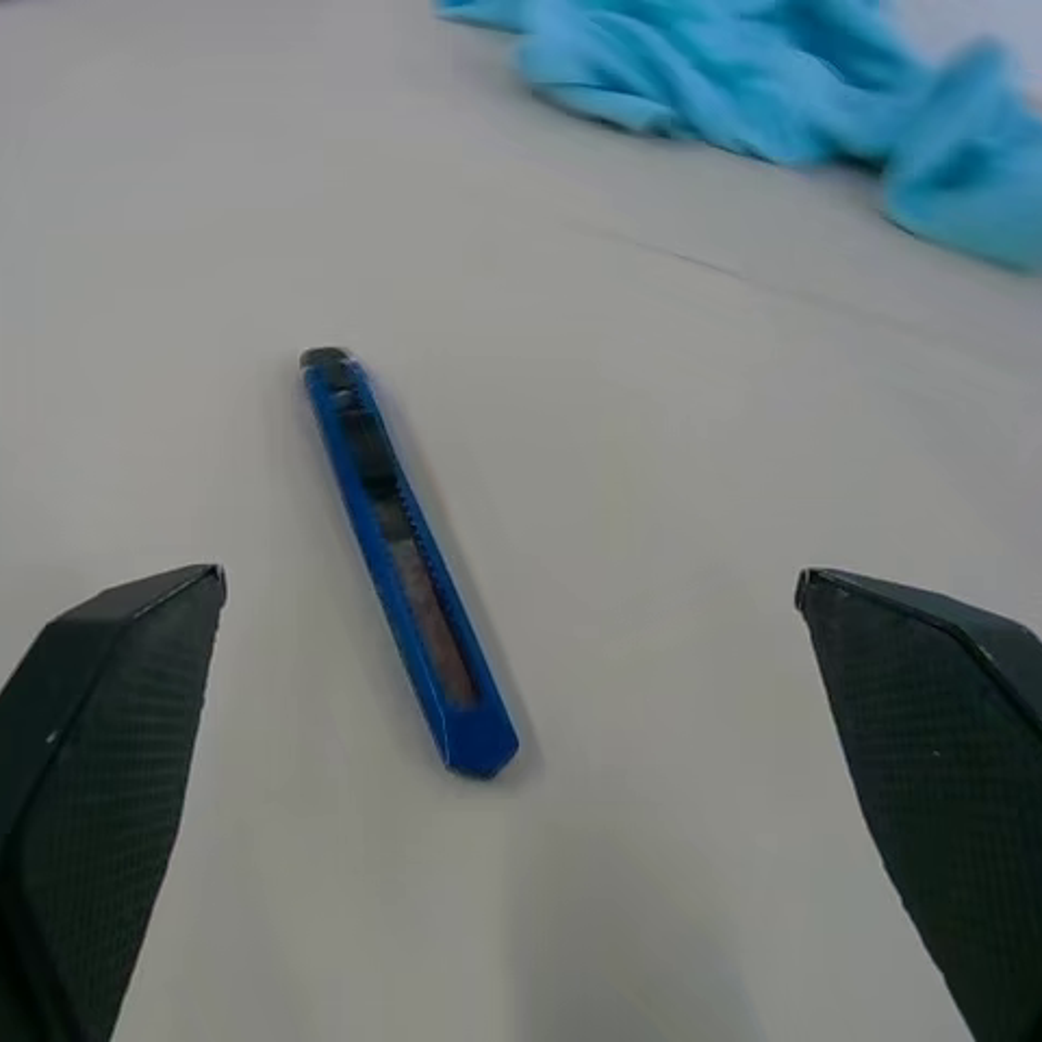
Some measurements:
Query: What would you say the width of the blue cutter is (cm)? Tell me briefly.
Result: 1.5 cm
